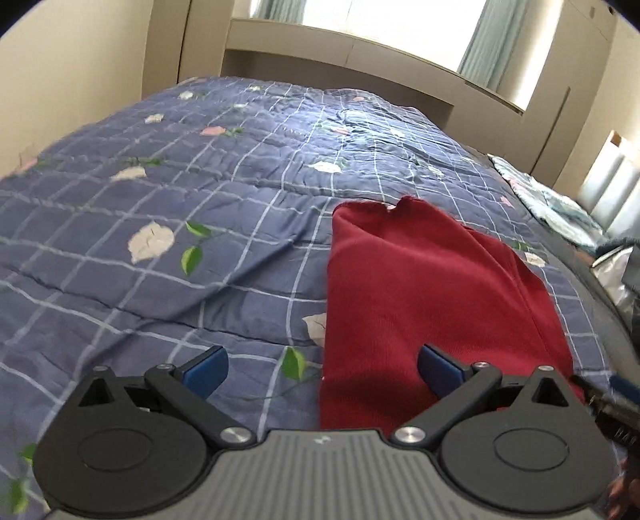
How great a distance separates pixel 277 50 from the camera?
1.285 m

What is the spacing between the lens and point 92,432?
4.7 cm

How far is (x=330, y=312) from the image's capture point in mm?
175

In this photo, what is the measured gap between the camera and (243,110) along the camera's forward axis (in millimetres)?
600

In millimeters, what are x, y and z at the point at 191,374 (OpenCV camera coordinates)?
(-50, 37, 99)

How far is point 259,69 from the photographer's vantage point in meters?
1.529

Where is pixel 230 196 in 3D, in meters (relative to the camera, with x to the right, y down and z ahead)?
(-0.105, -0.091, 0.316)

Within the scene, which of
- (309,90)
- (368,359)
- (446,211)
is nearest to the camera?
(368,359)

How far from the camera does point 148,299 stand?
192 mm

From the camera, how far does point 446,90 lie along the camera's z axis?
1.369 meters

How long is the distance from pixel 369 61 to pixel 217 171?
1.467 metres

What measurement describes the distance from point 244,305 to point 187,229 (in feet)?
0.328

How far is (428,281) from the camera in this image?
0.654ft

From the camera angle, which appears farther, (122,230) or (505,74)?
(505,74)

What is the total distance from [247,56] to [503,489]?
207.9 centimetres

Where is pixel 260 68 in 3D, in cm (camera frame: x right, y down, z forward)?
(-40.1, -132.3, 152.1)

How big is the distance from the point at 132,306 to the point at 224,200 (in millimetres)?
165

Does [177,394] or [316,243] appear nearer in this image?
[177,394]

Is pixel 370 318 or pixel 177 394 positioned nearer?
pixel 177 394

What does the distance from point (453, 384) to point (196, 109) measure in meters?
0.697

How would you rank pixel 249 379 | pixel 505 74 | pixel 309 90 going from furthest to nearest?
1. pixel 505 74
2. pixel 309 90
3. pixel 249 379

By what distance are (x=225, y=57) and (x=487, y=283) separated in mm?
1827

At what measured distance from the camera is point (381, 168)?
0.466 meters
